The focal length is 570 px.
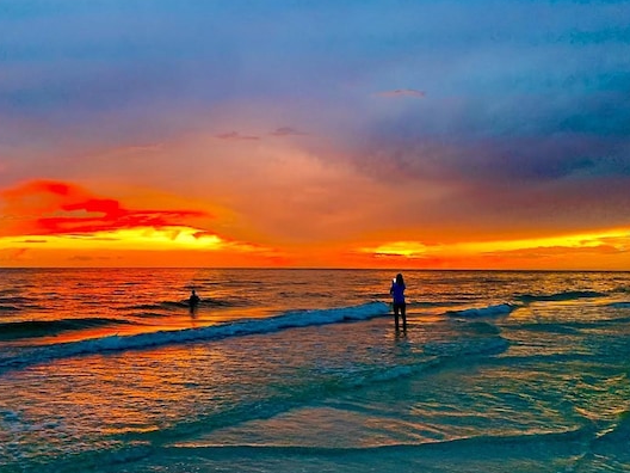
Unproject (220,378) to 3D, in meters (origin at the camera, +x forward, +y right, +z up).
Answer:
(13.76, -2.29, -3.41)

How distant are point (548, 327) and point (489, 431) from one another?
19982 millimetres

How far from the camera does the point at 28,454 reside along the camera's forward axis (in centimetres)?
806

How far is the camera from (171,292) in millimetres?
60573

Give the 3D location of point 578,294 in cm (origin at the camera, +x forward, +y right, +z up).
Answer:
(6217, 2784, -616)

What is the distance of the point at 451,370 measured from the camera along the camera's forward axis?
14948 mm

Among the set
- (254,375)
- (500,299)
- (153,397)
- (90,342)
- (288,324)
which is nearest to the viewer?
(153,397)

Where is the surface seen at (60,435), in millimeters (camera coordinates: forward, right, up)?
(8943, -4040, -3153)

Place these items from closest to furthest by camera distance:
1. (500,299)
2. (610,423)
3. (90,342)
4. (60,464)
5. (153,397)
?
(60,464) < (610,423) < (153,397) < (90,342) < (500,299)

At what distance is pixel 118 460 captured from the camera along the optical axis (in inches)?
308

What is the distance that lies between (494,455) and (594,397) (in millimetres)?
4931

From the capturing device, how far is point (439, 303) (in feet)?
156

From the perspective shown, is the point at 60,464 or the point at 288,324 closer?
the point at 60,464

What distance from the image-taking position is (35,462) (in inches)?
303

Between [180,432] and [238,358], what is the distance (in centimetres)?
805

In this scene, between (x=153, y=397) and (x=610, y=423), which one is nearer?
(x=610, y=423)

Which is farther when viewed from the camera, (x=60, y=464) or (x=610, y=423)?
(x=610, y=423)

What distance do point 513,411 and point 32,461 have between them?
26.1 feet

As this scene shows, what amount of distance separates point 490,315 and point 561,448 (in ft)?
97.7

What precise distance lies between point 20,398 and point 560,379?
12.0m

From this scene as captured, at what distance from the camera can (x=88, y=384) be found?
13.3 meters

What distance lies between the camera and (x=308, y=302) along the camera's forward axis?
153 ft

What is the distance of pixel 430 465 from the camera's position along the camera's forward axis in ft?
25.2
